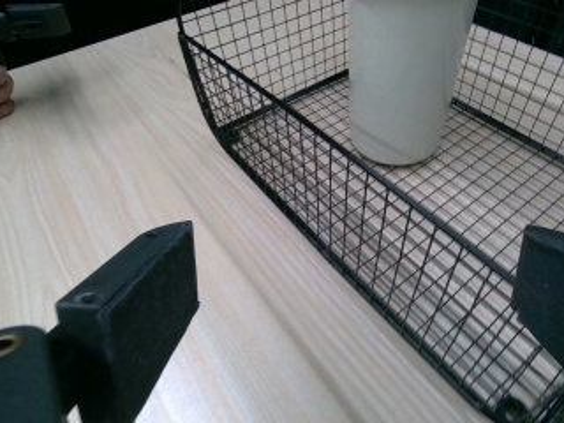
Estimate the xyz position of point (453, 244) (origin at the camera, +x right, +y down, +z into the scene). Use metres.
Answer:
(0.119, 0.023, 0.255)

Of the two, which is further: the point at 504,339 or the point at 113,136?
the point at 113,136

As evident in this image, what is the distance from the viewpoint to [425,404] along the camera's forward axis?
0.644 ft

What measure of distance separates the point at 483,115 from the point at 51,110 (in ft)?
1.44

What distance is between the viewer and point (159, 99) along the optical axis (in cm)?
42.0

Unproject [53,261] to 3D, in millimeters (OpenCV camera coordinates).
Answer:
(-163, 36, 291)

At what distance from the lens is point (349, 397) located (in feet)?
0.67

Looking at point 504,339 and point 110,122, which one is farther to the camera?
point 110,122

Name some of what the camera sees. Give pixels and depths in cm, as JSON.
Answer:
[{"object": "cup", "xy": [406, 71], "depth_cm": 23.9}]

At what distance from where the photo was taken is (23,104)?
439 millimetres

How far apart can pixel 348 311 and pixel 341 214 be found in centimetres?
7.8

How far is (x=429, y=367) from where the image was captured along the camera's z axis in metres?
0.21

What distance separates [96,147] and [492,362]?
36.7cm

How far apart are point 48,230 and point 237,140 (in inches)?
6.54

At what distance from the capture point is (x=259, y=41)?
0.49 meters

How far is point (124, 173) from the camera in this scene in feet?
1.14

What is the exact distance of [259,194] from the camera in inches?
12.24

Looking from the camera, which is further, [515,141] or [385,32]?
[515,141]
